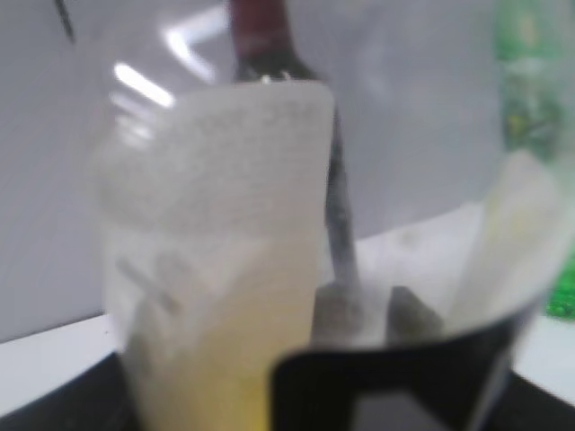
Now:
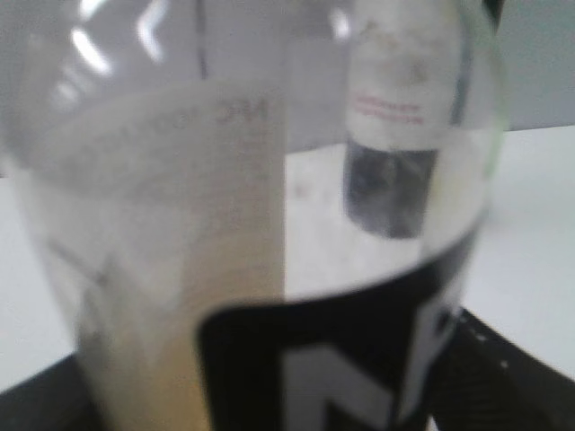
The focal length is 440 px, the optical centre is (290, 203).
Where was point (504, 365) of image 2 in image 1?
on the gripper
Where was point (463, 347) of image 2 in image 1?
on the gripper
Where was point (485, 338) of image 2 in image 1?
on the gripper
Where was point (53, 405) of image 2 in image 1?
on the gripper
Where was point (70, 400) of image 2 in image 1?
on the gripper
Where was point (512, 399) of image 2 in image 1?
on the gripper
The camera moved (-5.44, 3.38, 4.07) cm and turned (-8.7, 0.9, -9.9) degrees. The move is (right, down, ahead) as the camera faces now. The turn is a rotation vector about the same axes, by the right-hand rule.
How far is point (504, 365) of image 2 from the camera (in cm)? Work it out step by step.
Same point in image 1: it moves with the camera, so can't triangulate
Estimated depth ≈ 8.5 cm
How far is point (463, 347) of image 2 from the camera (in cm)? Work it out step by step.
Same point in image 1: it moves with the camera, so can't triangulate
Estimated depth ≈ 9.2 cm
